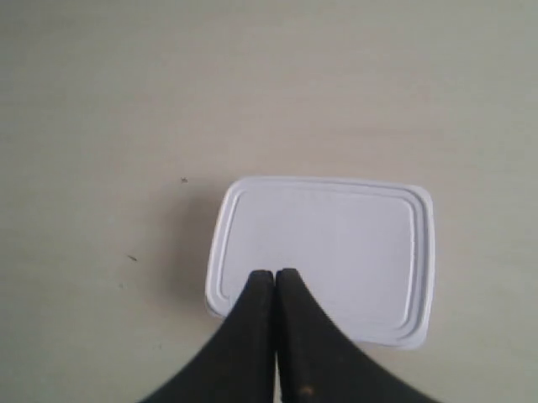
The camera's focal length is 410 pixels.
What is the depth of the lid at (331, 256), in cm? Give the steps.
Actual span ≈ 18.7 cm
Opposite edges: (213, 240), (434, 270)
Span in the image = √((434 − 213)² + (270 − 240)²) = 223 px
Distance = focal length × actual span ÷ span in the image = 410 × 18.7 ÷ 223 = 34.4 cm
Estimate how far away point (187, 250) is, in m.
0.460
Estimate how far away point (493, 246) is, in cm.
37.4
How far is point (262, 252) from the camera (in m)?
0.361
